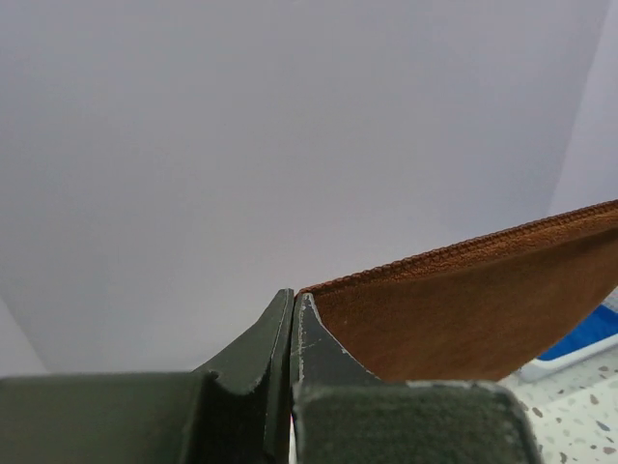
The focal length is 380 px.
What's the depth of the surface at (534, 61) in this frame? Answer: 72.8 centimeters
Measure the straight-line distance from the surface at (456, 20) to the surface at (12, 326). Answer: 93.2 centimeters
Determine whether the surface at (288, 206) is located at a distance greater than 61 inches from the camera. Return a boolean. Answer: False
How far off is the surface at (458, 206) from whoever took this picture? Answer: 85.1 centimeters
